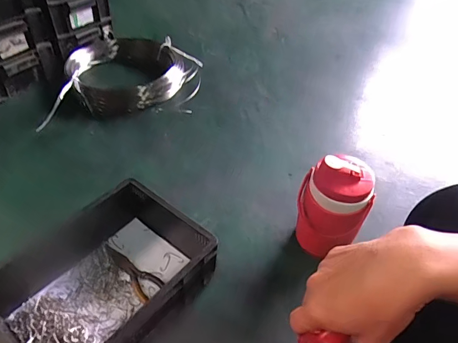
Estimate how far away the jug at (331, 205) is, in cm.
70.2
